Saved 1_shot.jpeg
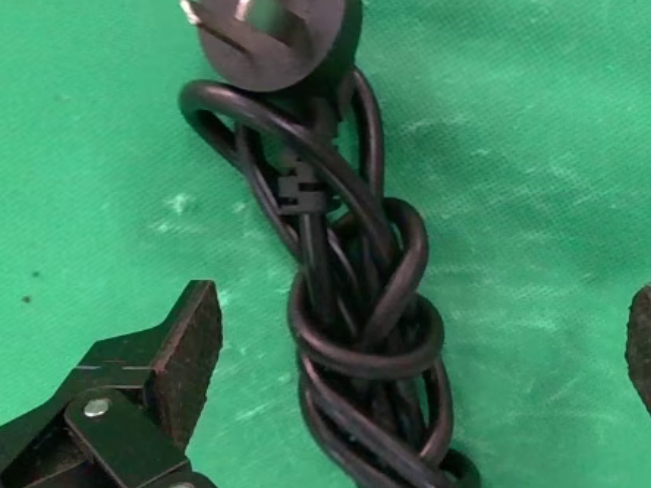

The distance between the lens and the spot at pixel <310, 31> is 0.13 metres.
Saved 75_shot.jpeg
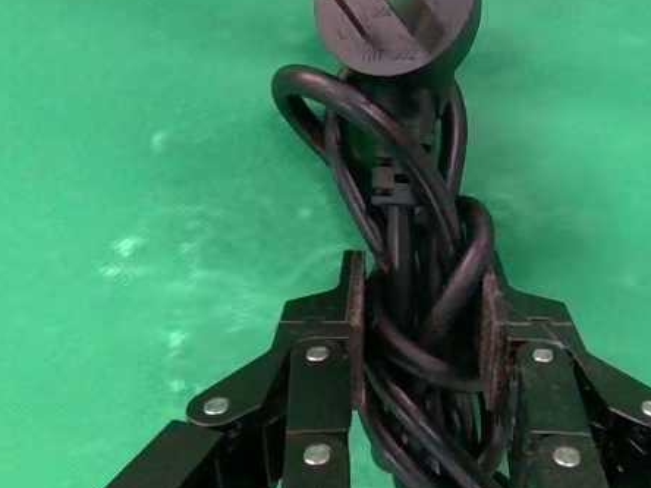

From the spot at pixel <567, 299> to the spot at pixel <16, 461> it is 0.18 metres.
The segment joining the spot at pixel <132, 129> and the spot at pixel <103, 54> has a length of 0.02 metres.
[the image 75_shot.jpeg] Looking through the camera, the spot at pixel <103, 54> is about 0.19 metres away.
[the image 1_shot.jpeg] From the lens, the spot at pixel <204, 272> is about 0.19 metres away.
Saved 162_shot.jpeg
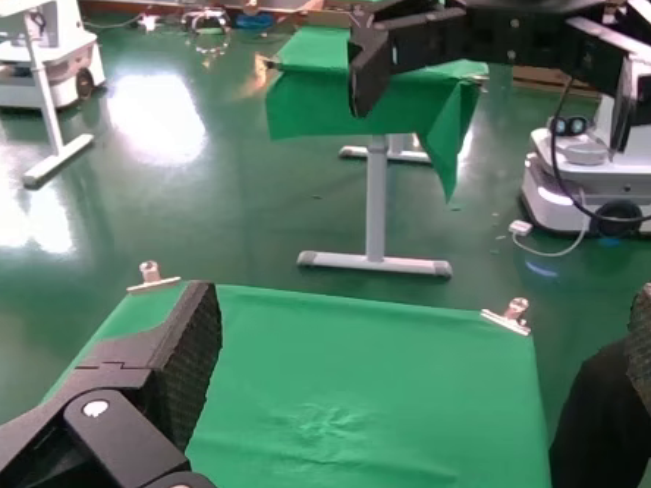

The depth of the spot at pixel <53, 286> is 2.47 metres.
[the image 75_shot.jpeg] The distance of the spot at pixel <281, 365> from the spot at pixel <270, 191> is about 0.08 metres.
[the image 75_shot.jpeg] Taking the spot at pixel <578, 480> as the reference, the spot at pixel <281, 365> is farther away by 0.03 metres.
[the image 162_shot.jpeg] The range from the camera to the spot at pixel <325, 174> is 3.25 metres.
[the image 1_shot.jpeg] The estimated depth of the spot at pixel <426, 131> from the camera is 0.17 metres.
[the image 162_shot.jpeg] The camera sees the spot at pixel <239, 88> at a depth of 4.39 metres.
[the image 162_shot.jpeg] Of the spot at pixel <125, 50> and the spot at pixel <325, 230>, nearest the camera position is the spot at pixel <325, 230>.
